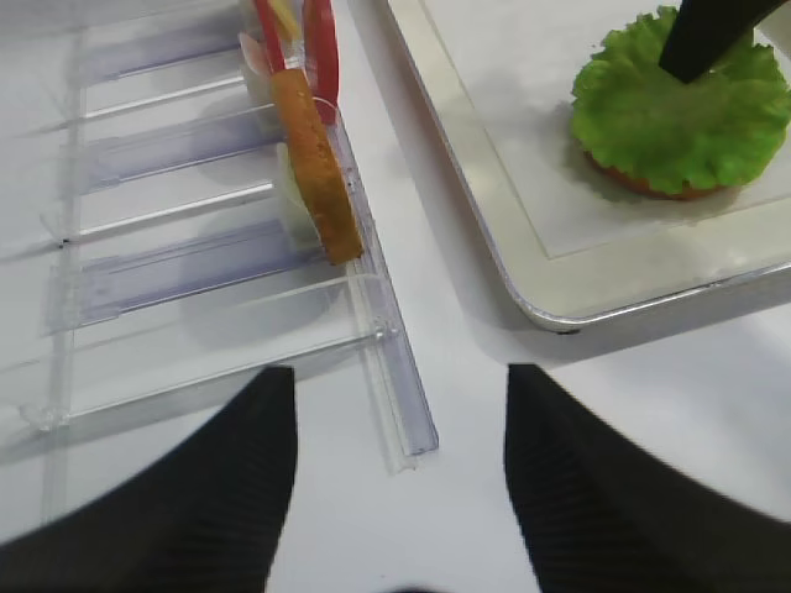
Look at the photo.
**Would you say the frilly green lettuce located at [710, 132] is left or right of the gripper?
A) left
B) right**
B

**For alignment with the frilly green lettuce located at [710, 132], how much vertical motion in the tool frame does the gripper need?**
1.7 cm up

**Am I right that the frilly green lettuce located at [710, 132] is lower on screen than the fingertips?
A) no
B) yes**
A

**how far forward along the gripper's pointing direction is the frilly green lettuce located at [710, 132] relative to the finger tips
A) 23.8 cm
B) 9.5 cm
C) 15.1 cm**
A

